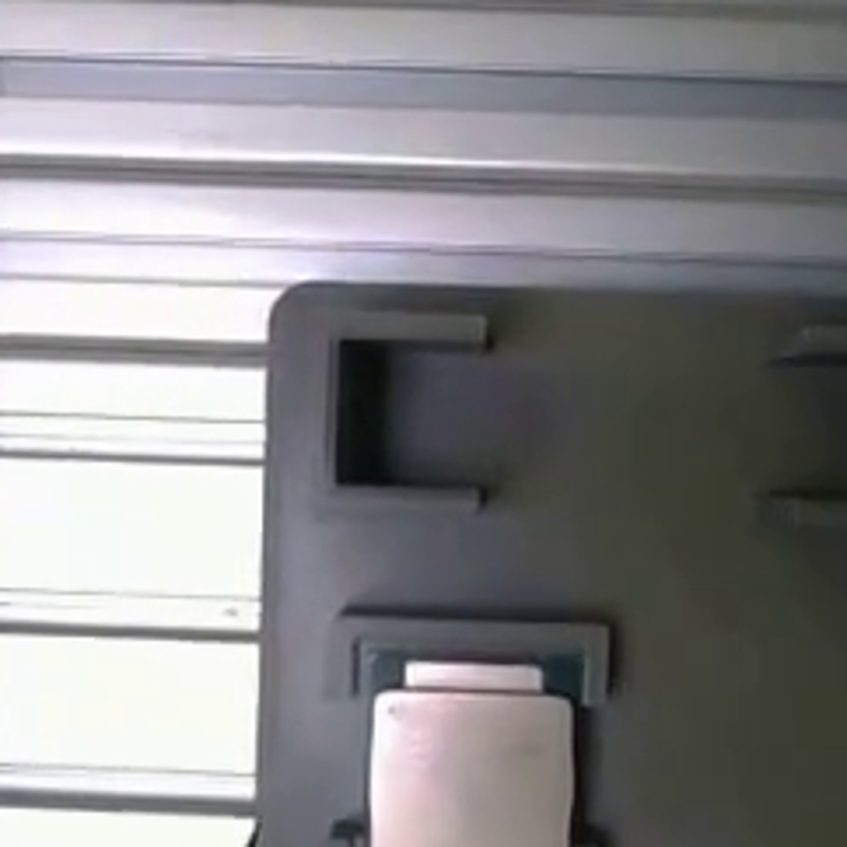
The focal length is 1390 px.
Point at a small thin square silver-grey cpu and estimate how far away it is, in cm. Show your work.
Pixel: (470, 785)
Endpoints: (369, 782), (575, 782)
Size in the image = 575 - 369 = 206 px
Actual size ≈ 4.3 cm
Distance from the camera = focal length * actual size / size in the image = 1390 * 4.3 / 206 = 29.0 cm
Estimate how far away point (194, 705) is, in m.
0.310
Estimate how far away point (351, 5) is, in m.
0.303
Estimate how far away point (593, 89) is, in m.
0.304
